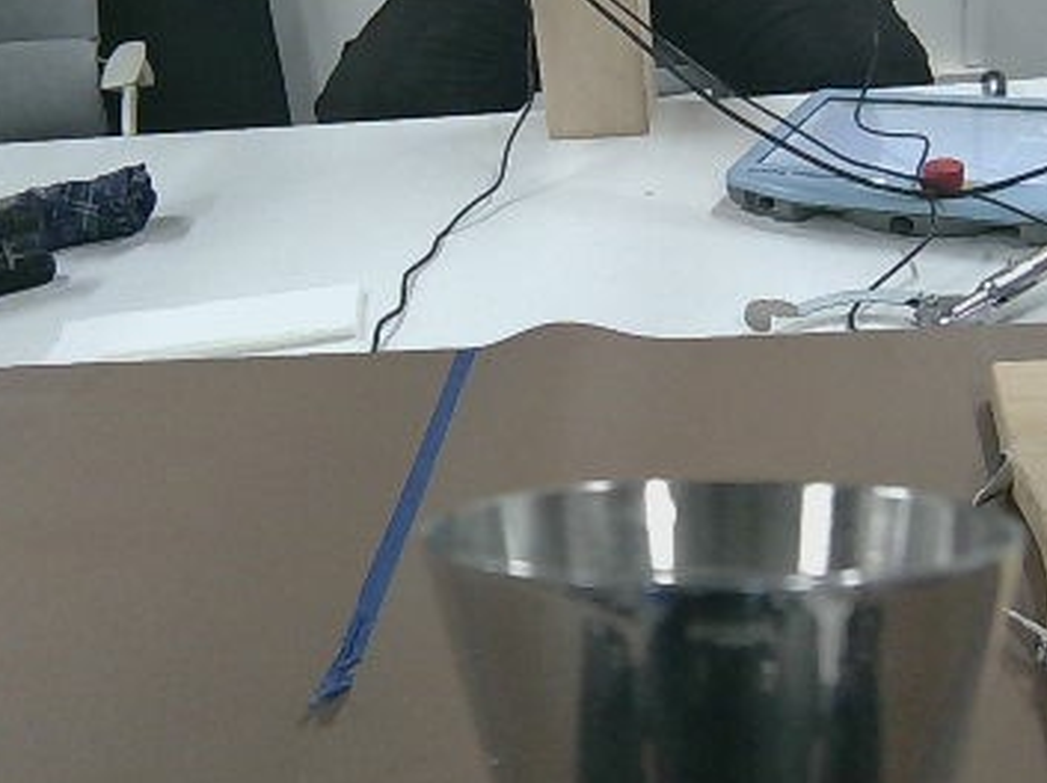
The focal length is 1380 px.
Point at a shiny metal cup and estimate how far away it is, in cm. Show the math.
Pixel: (722, 781)
Opposite edges: (481, 731), (965, 731)
Size in pixels = 965 − 481 = 484 px
Actual size ≈ 7.6 cm
Depth = focal length × actual size ÷ size in pixels = 1380 × 7.6 ÷ 484 = 21.7 cm
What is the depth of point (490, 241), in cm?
105.8
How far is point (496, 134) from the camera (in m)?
1.29
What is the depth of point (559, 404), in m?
0.61
